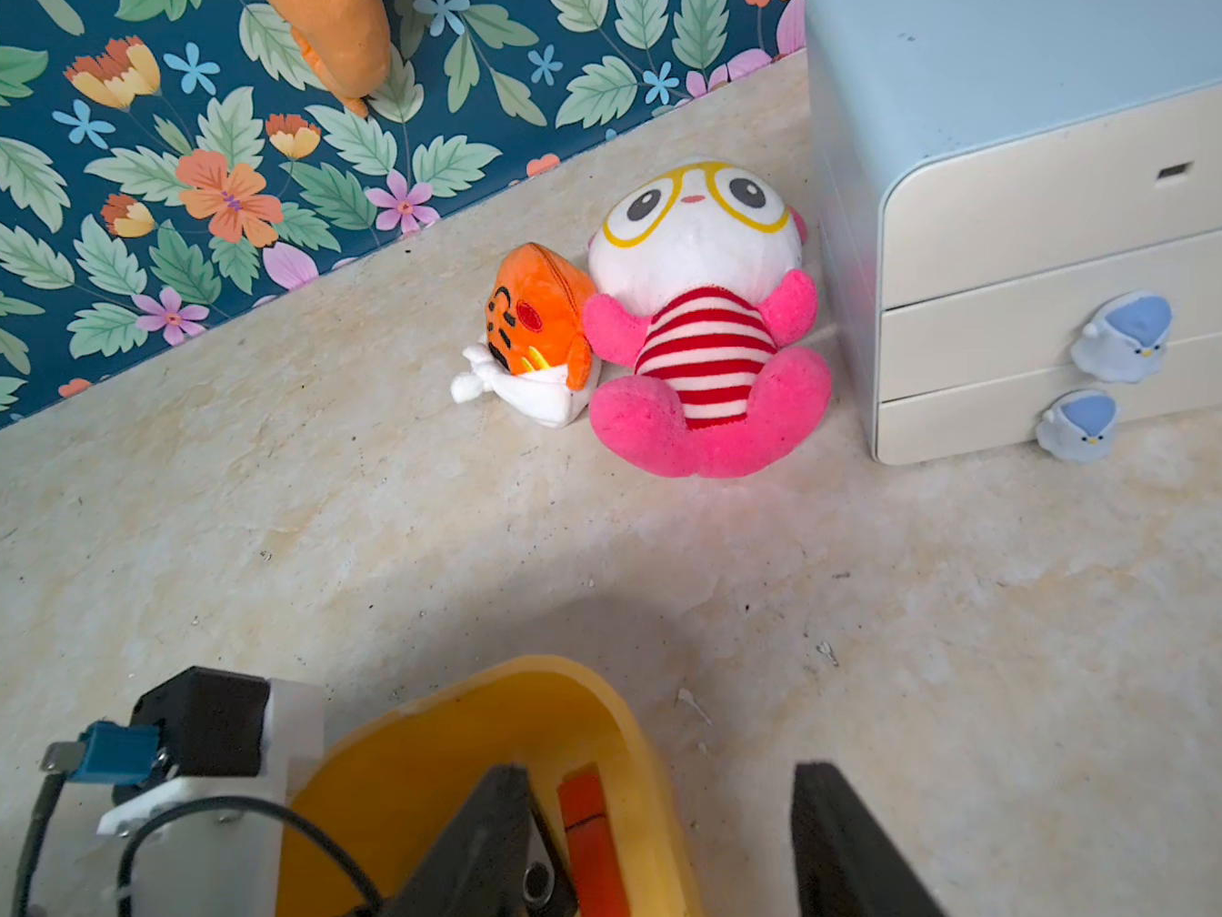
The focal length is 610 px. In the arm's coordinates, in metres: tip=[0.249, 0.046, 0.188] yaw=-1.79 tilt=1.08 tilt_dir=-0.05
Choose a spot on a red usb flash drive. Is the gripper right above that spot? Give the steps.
Red usb flash drive: at (604, 903)
Where the gripper would land: (775, 854)
Gap right in the picture ≈ -0.067 m
Gap up in the picture ≈ -0.016 m
Picture right, in the arm's axes = (cos(yaw), sin(yaw)) = (cos(-1.79), sin(-1.79)) = (-0.217, -0.976)
Picture up, in the arm's axes = (-sin(yaw), cos(yaw)) = (0.976, -0.217)
Move = gap right × picture right + gap up × picture up = -0.067 × (-0.217, -0.976) + (-0.016) × (0.976, -0.217) = (-0.001, 0.069) m
Target = tip + move = (0.249, 0.046) + (-0.001, 0.069) = (0.248, 0.115) m
Distance to move = √((-0.001)² + 0.069²) = 0.069 m
Lined up (within 0.02 m)? 0.069 ≥ 0.02, so no
